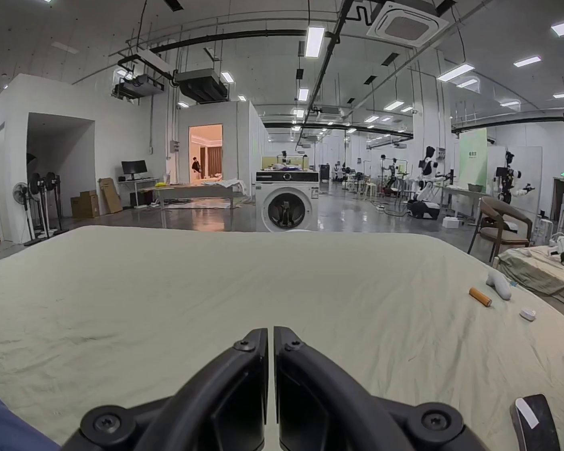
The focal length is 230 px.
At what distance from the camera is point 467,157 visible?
4014mm

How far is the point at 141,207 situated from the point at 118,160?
1442mm

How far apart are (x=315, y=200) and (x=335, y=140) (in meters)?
6.437

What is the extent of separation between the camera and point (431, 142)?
5653mm

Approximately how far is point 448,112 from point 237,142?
675.8 centimetres

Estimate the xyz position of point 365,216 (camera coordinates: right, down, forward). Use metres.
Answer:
(1.674, -0.181, 4.372)

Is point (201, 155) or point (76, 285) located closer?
point (76, 285)

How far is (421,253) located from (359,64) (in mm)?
8870

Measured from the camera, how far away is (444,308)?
410mm

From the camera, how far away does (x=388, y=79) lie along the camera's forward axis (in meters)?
6.112

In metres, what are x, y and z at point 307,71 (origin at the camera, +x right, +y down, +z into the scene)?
(1.039, -5.961, 7.553)

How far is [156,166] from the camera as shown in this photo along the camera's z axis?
19.493ft

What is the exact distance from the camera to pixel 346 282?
21.71 inches

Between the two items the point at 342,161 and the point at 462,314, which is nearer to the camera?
the point at 462,314

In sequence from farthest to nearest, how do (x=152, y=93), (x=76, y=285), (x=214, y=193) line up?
(x=152, y=93) → (x=214, y=193) → (x=76, y=285)

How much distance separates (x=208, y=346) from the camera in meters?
0.326

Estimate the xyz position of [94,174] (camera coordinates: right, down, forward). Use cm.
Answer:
(-438.9, -122.5, 408.2)

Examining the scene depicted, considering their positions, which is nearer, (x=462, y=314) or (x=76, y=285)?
(x=462, y=314)

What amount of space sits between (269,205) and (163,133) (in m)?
5.556

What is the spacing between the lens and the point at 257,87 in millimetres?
7824

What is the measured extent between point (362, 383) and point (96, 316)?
0.511 m

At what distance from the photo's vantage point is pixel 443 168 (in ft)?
18.832

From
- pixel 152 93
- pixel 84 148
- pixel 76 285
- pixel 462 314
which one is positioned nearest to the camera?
pixel 462 314
